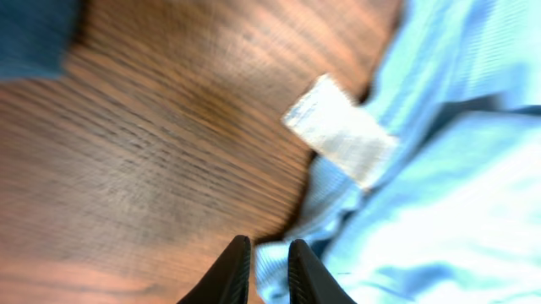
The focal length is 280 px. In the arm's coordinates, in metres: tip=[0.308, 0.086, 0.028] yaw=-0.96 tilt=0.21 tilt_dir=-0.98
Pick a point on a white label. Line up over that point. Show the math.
White label: at (340, 127)
Where the gripper would land: (252, 188)
Gap right in the image ≈ 0.041 m
Gap up in the image ≈ 0.027 m
Image right, in the arm's axes = (cos(yaw), sin(yaw)) = (cos(-0.96), sin(-0.96)) = (0.574, -0.819)
Image up, in the arm's axes = (-sin(yaw), cos(yaw)) = (0.819, 0.574)
Move = gap right * image right + gap up * image up = 0.041 * (0.574, -0.819) + 0.027 * (0.819, 0.574) = (0.046, -0.018) m
Target = tip + move = (0.308, 0.086) + (0.046, -0.018) = (0.354, 0.068) m
Distance to move = sqrt(0.046^2 + (-0.018)^2) = 0.049 m
Lined up already (within 0.02 m)? 0.049 >= 0.02, so no
